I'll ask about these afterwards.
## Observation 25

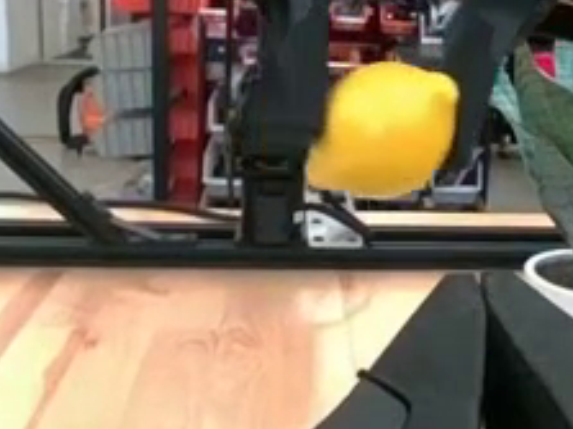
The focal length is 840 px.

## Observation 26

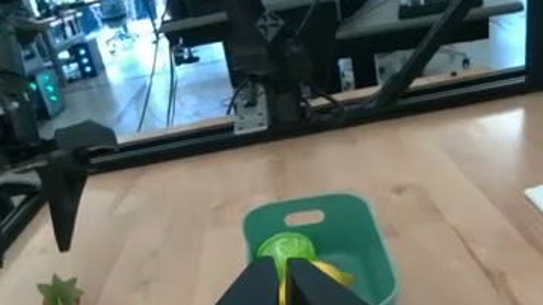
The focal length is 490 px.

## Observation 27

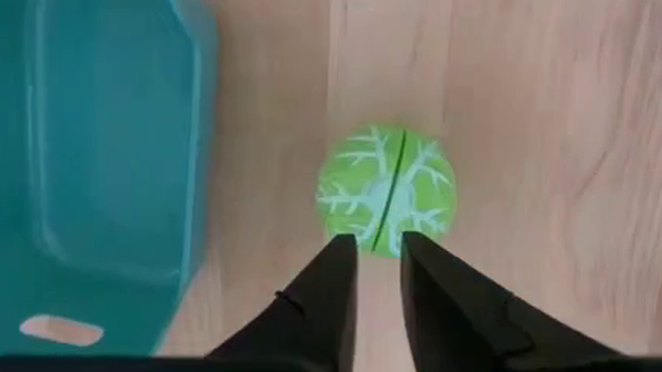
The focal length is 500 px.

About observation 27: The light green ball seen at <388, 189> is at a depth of 167 millimetres.
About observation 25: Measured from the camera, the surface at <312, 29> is 267 millimetres away.
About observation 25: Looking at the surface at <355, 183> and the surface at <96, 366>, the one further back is the surface at <96, 366>.
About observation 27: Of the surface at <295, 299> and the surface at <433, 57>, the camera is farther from the surface at <433, 57>.
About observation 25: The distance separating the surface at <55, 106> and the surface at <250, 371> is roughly 4570 millimetres.
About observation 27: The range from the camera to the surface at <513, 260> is 210 millimetres.
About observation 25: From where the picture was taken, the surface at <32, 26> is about 5494 millimetres away.
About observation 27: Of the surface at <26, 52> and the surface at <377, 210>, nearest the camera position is the surface at <377, 210>.
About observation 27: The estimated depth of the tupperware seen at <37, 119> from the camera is 218 millimetres.
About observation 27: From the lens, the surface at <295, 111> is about 204 millimetres away.
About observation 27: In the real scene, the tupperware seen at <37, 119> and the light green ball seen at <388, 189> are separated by 161 millimetres, point to point.
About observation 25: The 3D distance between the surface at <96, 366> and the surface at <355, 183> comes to 362 millimetres.
